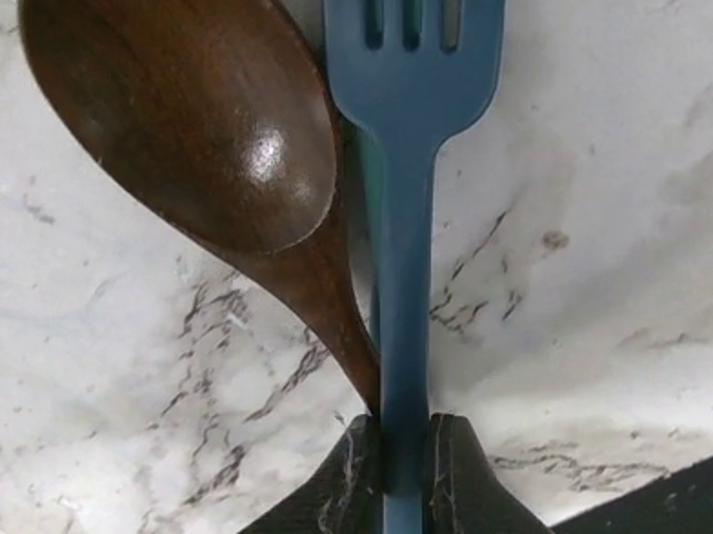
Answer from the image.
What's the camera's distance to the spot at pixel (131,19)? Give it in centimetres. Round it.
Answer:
10 centimetres
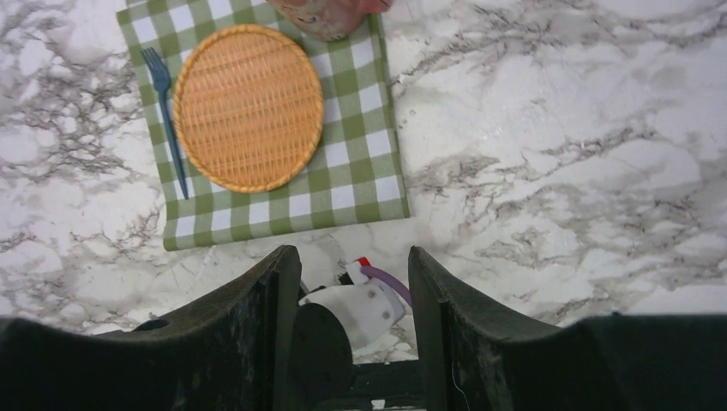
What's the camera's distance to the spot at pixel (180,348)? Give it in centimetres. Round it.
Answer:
6 centimetres
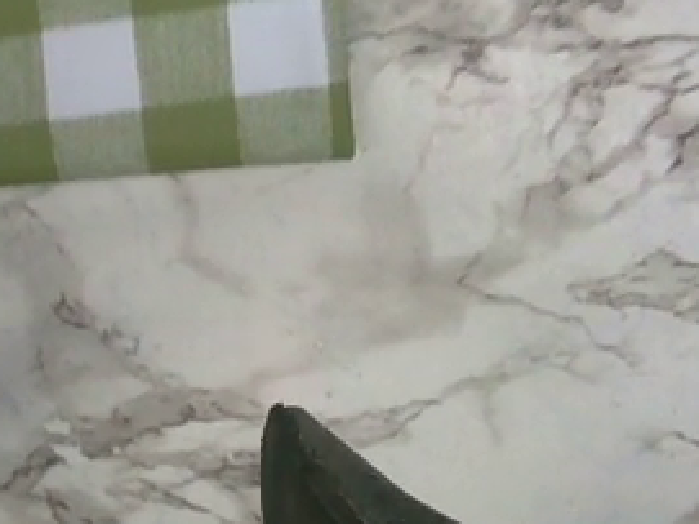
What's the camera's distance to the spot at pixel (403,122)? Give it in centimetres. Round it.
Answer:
32 centimetres
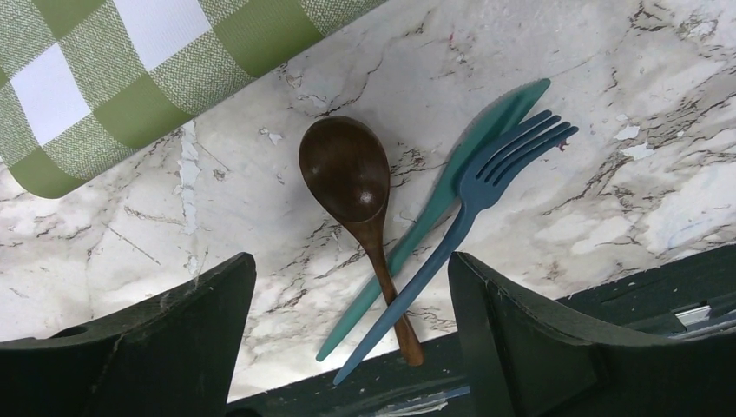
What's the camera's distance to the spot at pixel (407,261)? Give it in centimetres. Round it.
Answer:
19 centimetres
